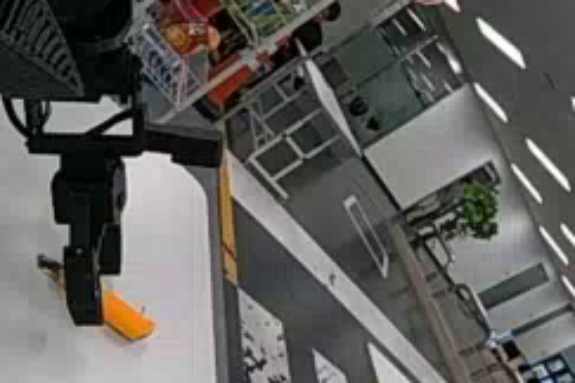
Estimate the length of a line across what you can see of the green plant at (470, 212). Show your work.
Physical size ≈ 78.3 cm
Edge pixels: (469, 234), (472, 182)
Apparent size = √((472 - 469)² + (234 - 182)²) = 52 px
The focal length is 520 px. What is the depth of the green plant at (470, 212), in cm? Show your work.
Depth = focal length × physical size / apparent size = 520 × 78.3 / 52 = 783.0 cm
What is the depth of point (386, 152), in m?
7.521
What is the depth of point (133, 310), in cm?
57.9
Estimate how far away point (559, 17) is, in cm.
443.3
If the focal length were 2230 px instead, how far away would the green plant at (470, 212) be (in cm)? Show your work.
Depth = focal length × physical size / apparent size = 2230 × 78.3 / 52 = 3357.9 cm
